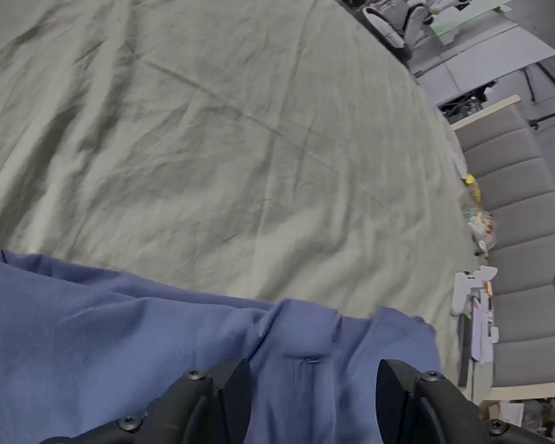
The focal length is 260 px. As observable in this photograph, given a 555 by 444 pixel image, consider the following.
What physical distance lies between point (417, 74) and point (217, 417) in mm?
3974

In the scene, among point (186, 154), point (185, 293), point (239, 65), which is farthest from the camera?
point (239, 65)

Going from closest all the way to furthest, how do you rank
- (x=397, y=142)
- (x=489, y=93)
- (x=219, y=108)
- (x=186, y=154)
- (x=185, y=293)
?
(x=185, y=293) → (x=186, y=154) → (x=219, y=108) → (x=397, y=142) → (x=489, y=93)

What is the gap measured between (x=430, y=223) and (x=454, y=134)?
84.5 cm

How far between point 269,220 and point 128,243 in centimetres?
11.4

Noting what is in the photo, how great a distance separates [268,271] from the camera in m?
0.201

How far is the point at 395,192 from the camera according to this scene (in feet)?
1.238

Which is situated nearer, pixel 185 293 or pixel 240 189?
pixel 185 293

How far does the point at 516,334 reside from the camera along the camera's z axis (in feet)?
1.616

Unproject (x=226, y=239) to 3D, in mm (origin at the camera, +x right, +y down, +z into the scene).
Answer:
(-38, 13, 189)

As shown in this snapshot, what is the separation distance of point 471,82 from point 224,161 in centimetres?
304.1

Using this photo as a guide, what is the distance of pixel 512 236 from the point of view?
622 millimetres

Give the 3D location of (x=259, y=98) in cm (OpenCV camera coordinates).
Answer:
(-2.3, -13.2, 25.7)

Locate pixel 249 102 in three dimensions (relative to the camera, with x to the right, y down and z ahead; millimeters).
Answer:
(-31, -123, 248)

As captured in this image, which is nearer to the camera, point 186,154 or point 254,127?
point 186,154

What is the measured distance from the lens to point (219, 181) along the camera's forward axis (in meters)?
0.201

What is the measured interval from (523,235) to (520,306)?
0.809 feet

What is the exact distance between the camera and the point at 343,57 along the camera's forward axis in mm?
448

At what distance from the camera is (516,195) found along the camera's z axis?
646 millimetres

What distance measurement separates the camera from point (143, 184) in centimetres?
16.4

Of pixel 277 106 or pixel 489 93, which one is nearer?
pixel 277 106

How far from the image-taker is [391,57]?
742 mm

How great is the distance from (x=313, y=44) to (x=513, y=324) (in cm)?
92.8
